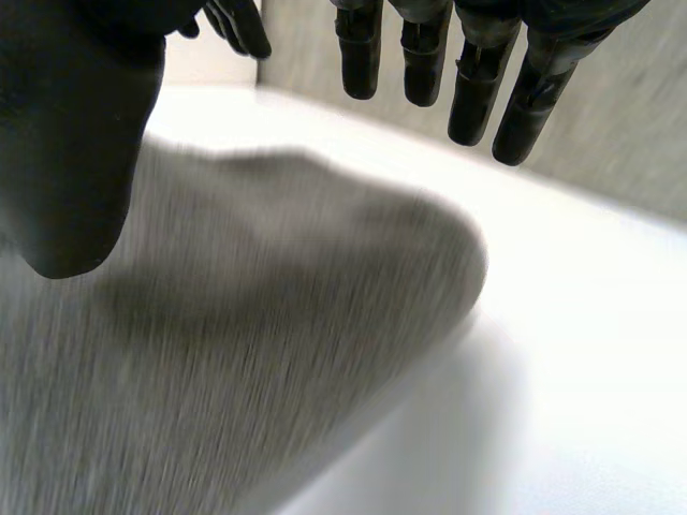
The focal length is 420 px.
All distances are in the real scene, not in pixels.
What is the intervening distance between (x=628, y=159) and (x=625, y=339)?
13.44 inches

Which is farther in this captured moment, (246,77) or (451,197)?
(246,77)

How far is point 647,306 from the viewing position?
33.5 centimetres

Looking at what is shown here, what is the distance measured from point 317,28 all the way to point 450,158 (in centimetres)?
37.3

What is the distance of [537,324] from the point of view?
0.948ft

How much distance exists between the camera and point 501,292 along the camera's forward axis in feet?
1.052

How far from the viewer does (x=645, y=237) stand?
1.541 feet

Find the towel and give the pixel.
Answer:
(269, 323)

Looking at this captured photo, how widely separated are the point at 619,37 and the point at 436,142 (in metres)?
0.268

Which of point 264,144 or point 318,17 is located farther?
point 318,17

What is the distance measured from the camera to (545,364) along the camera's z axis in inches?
10.04

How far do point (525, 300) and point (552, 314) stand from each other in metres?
0.021

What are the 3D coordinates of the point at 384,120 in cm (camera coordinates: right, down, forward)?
(7.8, -23.2, 73.6)

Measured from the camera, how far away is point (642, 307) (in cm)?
33.2

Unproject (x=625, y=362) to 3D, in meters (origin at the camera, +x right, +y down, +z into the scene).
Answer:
(0.183, 0.069, 0.268)

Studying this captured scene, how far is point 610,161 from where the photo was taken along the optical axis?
1.775ft

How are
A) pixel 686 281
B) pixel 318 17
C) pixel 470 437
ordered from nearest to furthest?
1. pixel 470 437
2. pixel 686 281
3. pixel 318 17

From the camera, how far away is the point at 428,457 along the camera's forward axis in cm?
19.2
